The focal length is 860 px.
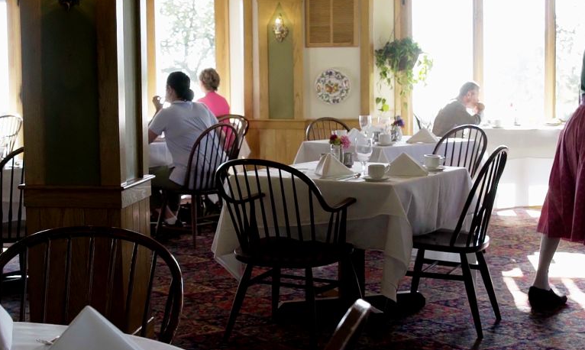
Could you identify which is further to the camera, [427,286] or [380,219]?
[427,286]

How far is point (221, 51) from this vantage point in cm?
1004

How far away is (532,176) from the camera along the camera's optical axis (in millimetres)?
8172

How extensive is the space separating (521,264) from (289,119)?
4.37 meters

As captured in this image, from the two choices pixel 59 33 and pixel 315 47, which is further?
pixel 315 47

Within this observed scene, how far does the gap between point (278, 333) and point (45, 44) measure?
1.69m

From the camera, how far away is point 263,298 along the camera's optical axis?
4709 mm

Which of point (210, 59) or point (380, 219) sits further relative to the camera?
point (210, 59)

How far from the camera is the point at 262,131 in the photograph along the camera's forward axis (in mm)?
9692

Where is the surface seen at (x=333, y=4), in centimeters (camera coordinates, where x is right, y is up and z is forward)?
(45, 187, 939)

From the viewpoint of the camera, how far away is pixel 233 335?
4024mm

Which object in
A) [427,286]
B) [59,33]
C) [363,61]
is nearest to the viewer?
[59,33]

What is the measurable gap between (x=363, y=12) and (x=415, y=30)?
71cm

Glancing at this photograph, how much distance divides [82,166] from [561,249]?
3797mm

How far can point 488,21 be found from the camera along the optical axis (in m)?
9.60

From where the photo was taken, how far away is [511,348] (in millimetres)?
3797

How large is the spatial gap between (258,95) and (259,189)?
570cm

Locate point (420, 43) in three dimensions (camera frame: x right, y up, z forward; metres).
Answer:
(1.43, 1.47, 9.61)

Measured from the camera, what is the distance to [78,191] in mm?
3613

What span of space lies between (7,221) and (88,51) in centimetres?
151

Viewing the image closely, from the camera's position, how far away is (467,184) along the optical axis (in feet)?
15.1

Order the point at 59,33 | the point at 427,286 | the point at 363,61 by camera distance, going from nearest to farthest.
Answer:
the point at 59,33 → the point at 427,286 → the point at 363,61

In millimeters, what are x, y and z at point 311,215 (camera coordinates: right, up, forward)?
(85, -180, 3763)
